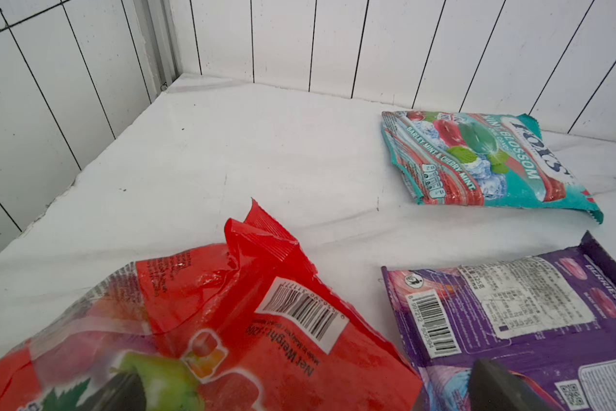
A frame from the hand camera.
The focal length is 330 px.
1. To reach the red bag at pixel (x=282, y=391), how far do I go left or right, up or down, forward or back (m)?
Left 0.002 m, down 0.032 m and forward 0.019 m
